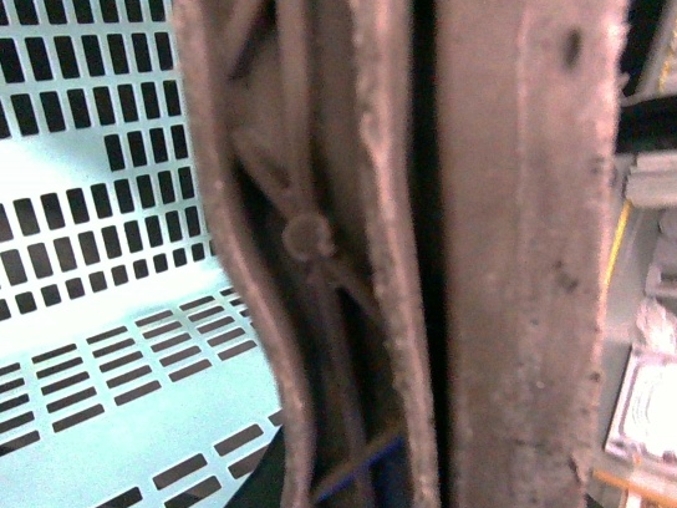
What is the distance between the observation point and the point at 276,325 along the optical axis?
8.1 centimetres

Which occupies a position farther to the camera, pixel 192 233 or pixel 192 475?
pixel 192 233

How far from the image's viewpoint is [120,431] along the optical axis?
0.24 meters

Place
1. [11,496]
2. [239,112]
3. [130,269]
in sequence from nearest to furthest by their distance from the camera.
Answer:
[239,112] → [11,496] → [130,269]

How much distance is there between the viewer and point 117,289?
313mm

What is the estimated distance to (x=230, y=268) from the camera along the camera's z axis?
82 mm

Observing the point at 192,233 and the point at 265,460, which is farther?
the point at 192,233

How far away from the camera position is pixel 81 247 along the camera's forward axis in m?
0.29

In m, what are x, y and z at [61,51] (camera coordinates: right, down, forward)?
(-0.142, -0.104, 0.253)

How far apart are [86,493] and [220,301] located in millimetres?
148

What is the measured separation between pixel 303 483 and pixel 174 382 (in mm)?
213

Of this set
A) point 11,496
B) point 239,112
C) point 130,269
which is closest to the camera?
point 239,112

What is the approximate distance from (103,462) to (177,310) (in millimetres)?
119

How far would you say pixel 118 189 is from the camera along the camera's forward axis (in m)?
0.29

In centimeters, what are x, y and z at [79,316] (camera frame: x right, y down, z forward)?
(-16.0, 3.9, 30.3)

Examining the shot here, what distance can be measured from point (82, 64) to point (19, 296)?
0.13m

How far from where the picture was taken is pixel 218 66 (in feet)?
0.25

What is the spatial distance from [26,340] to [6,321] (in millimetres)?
17

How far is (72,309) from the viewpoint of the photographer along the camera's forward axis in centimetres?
30.0

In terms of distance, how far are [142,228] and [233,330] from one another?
85mm

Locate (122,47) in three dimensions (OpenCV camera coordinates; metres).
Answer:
(-0.118, -0.112, 0.270)

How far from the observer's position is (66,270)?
0.29 meters

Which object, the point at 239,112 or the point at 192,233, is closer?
the point at 239,112
